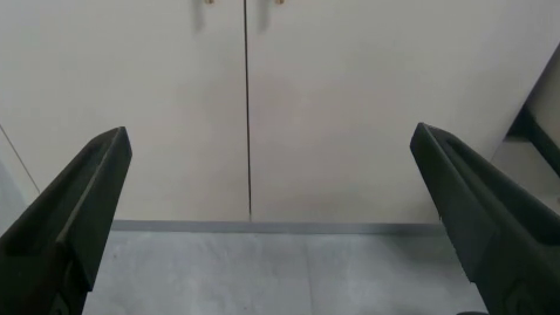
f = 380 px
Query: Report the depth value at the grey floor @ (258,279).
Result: 76.2 centimetres
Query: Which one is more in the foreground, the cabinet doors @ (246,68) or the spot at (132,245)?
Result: The cabinet doors @ (246,68)
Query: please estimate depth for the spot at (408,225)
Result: 84.5 centimetres
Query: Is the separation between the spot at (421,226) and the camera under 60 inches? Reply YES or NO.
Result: YES
